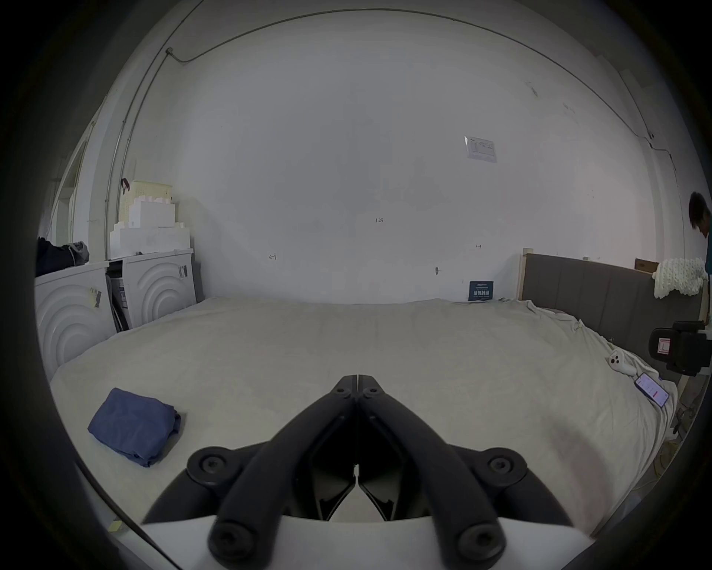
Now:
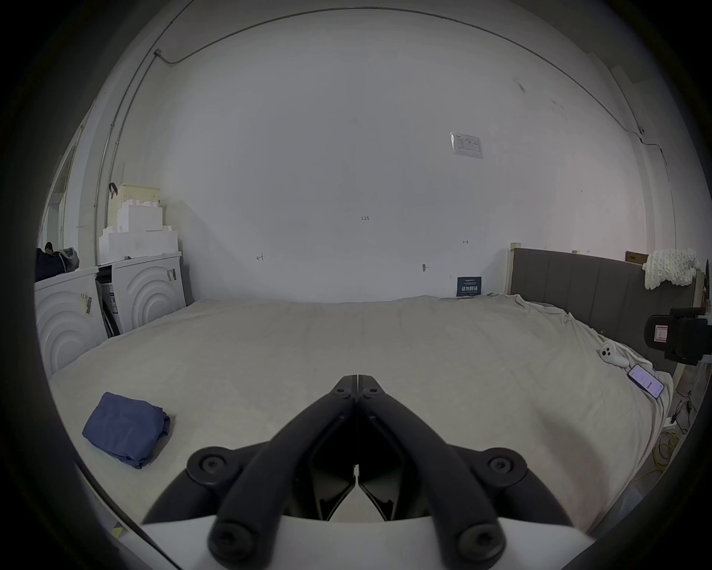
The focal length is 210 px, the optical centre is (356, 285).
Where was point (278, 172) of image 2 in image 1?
[292, 172]
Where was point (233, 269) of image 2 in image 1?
[245, 267]
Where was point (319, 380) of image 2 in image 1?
[333, 381]
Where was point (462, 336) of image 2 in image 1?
[474, 341]
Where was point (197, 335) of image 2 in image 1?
[208, 332]
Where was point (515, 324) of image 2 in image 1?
[526, 330]
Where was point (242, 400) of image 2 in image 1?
[255, 399]
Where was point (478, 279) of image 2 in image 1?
[490, 284]
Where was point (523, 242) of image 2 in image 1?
[535, 248]
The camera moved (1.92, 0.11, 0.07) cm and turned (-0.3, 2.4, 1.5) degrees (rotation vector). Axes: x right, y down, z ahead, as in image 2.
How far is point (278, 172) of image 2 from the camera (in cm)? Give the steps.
In image 1: (292, 172)
Lens distortion: too large to triangulate
Depth by eye: about 108.4 cm
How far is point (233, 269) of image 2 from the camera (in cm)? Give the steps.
In image 1: (245, 267)
Lens distortion: too large to triangulate
Depth by eye: about 120.7 cm
